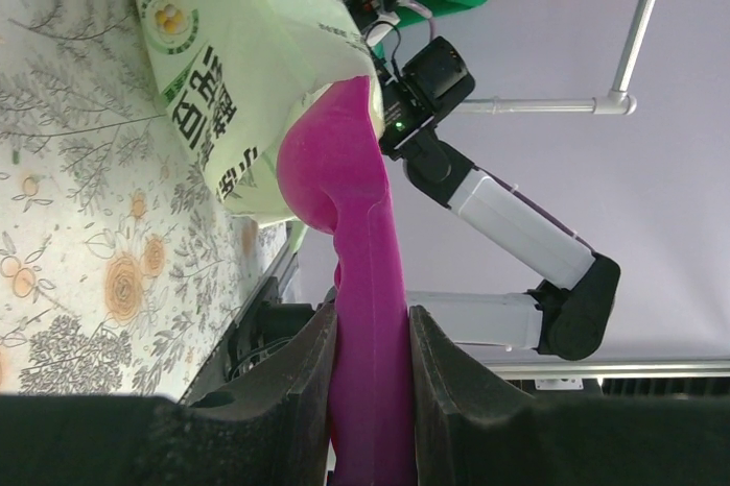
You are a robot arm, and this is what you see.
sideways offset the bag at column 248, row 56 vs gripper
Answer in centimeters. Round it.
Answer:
7 left
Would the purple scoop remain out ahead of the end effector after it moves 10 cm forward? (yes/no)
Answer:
No.
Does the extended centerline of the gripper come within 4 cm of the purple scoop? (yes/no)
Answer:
Yes.
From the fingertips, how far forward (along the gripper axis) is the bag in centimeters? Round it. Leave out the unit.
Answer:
16
